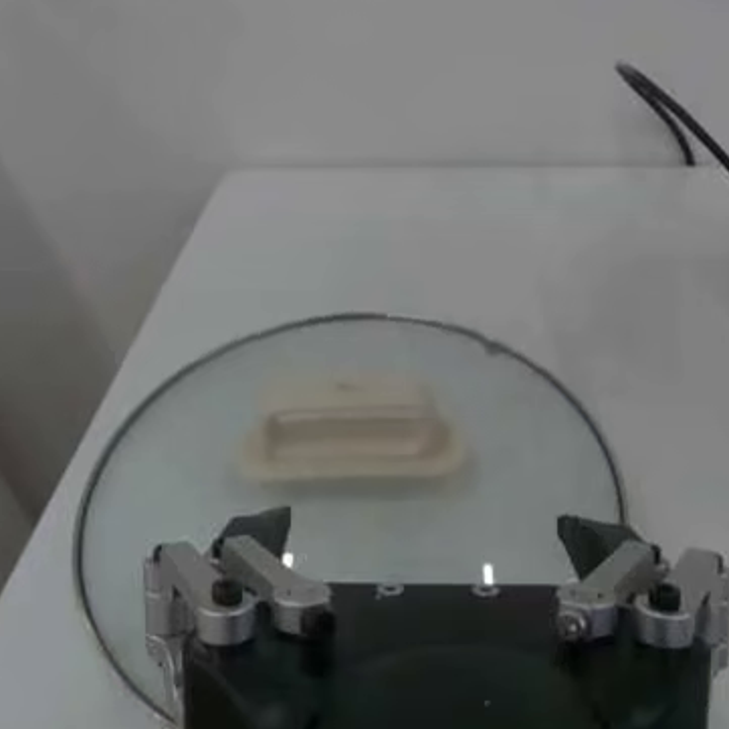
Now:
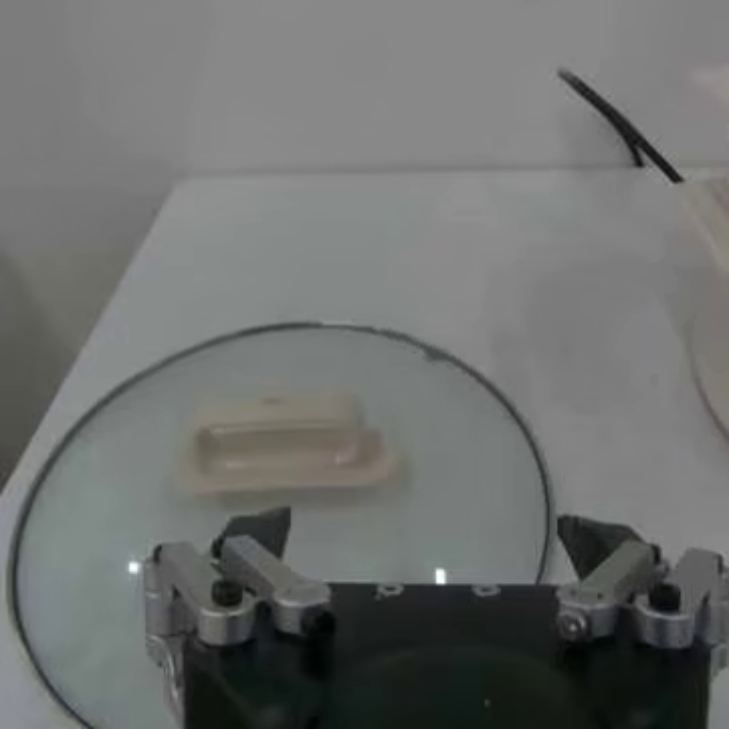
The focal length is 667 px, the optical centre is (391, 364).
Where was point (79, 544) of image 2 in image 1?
[144, 529]
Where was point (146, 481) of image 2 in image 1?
[209, 468]
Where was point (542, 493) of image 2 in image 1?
[613, 487]
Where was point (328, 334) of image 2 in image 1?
[386, 326]
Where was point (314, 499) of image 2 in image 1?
[381, 488]
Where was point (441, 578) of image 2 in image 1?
[513, 572]
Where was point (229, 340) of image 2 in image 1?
[286, 330]
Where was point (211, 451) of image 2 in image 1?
[277, 438]
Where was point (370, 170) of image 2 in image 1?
[420, 166]
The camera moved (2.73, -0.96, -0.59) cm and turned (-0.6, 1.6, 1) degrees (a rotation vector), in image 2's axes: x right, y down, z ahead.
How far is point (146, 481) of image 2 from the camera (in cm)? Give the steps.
In image 1: (209, 468)
Lens distortion: small
With the camera's turn undone = (209, 468) rotated by (0.6, -1.6, -1) degrees = (191, 465)
Shift in x = 191 - 146 = 45 px
Pixels from centre = 191 - 391 = -200 px
Depth = (focal length * move right - pixels from centre * move ahead) / shift = (667 * 2.73 - (-200) * (-0.59)) / 45 = (1820.91 - 118) / 45 = 1702.91 / 45 = 37.8 cm
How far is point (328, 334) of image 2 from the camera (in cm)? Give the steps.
In image 1: (386, 326)
Lens distortion: small
With the camera's turn undone = (386, 326) rotated by (0.6, -1.6, -1) degrees = (367, 319)
Shift in x = 367 - 328 = 39 px
Pixels from centre = 367 - 391 = -24 px
Depth = (focal length * move right - pixels from centre * move ahead) / shift = (667 * 2.73 - (-24) * (-0.59)) / 39 = (1820.91 - 14.16) / 39 = 1806.75 / 39 = 46.3 cm
